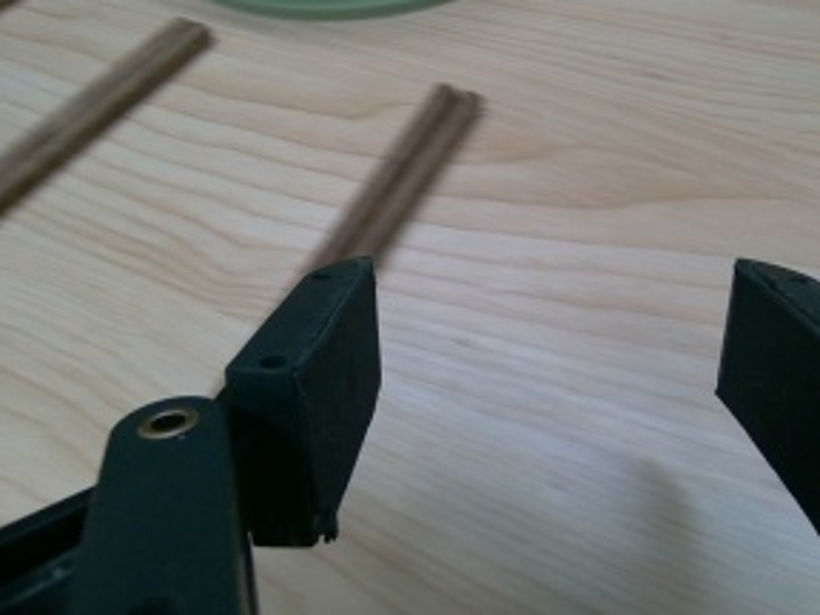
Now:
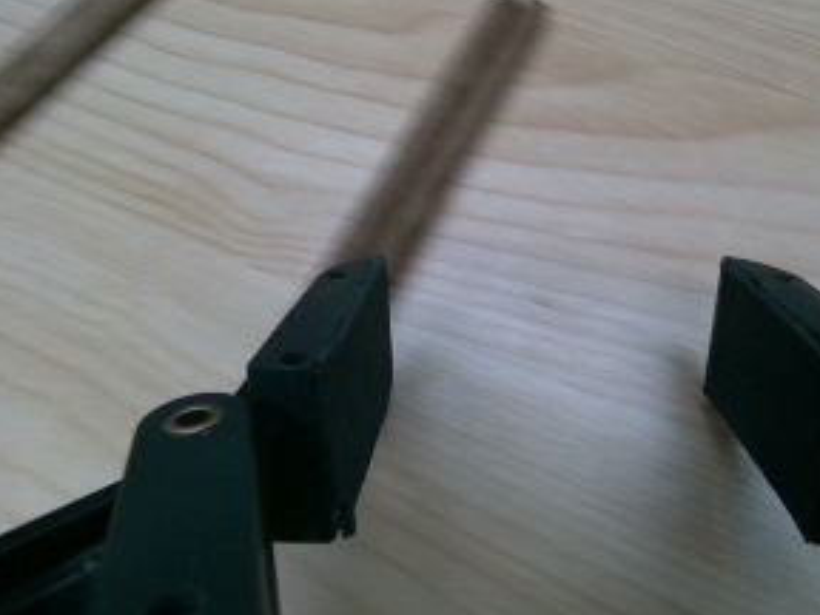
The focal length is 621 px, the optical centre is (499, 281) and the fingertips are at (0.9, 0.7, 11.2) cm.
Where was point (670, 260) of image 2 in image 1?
[575, 308]
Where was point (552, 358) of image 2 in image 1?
[466, 389]
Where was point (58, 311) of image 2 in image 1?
[51, 348]
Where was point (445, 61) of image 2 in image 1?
[392, 141]
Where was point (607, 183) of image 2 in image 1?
[525, 244]
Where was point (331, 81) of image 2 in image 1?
[296, 158]
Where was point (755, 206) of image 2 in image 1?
[650, 264]
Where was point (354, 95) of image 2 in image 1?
[315, 170]
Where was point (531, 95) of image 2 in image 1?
[464, 171]
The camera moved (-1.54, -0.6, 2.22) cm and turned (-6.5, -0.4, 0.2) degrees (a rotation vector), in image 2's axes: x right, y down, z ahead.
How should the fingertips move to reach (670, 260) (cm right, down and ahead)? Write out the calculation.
Match in image 1: (575, 308)
Lens distortion: small
Without the rotation = (575, 308) rotated by (6.5, 0.4, -0.2) degrees = (579, 237)
Disparity in x = 579 - 670 = -91 px
Pixels from centre = 579 - 499 = 80 px
Depth = (focal length * move right - pixels from centre * move ahead) / disparity = (621 * (-1.54) - 80 * 2.22) / (-91) = (-956.34 - 177.6) / (-91) = -1133.94 / (-91) = 12.5 cm
Right of the camera = (x - centre x) * depth / focal length = (670 - 499) * 12.5 / 621 = 3.4 cm
Down from the camera = (y - centre y) * depth / focal length = (260 - 281) * 12.5 / 621 = -0.4 cm
From the fingertips = (right, down, depth) - fingertips = (3.4, -0.4, 12.5) - (0.9, 0.7, 11.2) = (2.5, -1.1, 1.3) cm
Between the fingers? maybe
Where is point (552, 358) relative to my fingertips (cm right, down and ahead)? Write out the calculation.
Match in image 1: (466, 389)
Lens distortion: small
Without the rotation = (466, 389) rotated by (6.5, 0.4, -0.2) degrees = (471, 318)
Disparity in x = 471 - 552 = -81 px
Pixels from centre = 471 - 499 = -28 px
Depth = (focal length * move right - pixels from centre * move ahead) / disparity = (621 * (-1.54) - (-28) * 2.22) / (-81) = (-956.34 - (-62.16)) / (-81) = -894.18 / (-81) = 11.0 cm
Right of the camera = (x - centre x) * depth / focal length = (552 - 499) * 11.0 / 621 = 0.9 cm
Down from the camera = (y - centre y) * depth / focal length = (358 - 281) * 11.0 / 621 = 1.4 cm
From the fingertips = (right, down, depth) - fingertips = (0.9, 1.4, 11.0) - (0.9, 0.7, 11.2) = (0.0, 0.7, -0.2) cm
Between the fingers? yes
